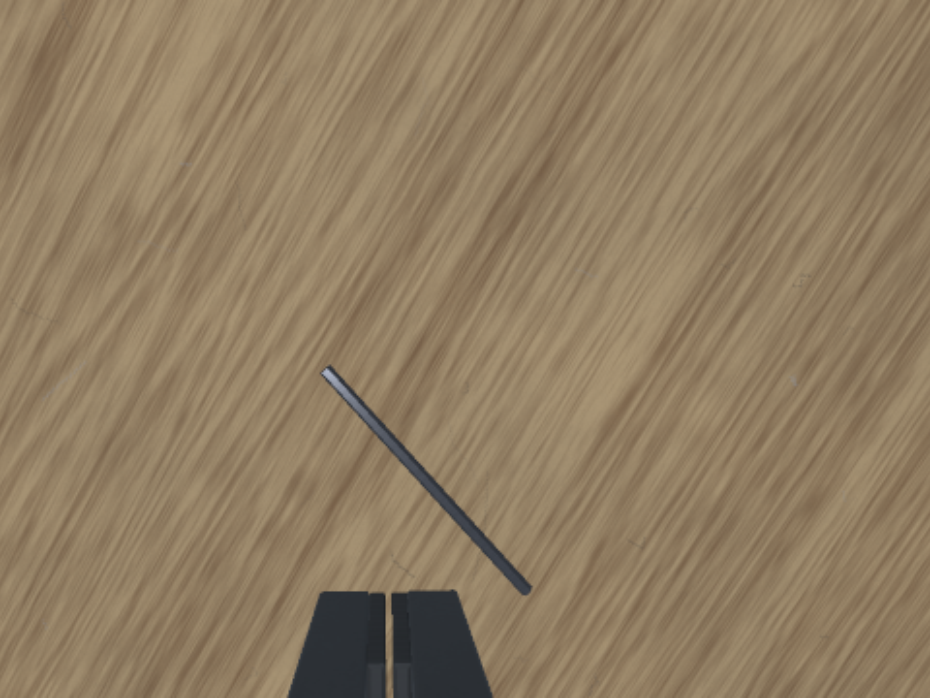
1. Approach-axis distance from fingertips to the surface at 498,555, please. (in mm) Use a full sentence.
The forward offset of the surface at 498,555 from the gripper's fingertips along the gripper's pointing direction is 56 millimetres.
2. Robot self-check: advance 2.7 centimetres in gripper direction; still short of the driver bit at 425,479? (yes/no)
yes
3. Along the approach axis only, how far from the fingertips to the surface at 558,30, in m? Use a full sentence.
The surface at 558,30 lies ahead of the gripper tips, along the gripper axis, by 0.059 metres.
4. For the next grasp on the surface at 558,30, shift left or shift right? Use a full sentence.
Aligning the TCP with the surface at 558,30 requires a shift to the right.
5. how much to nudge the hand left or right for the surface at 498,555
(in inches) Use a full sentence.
In the left-right direction, the surface at 498,555 is displaced from the claw by 1.0 inches right.
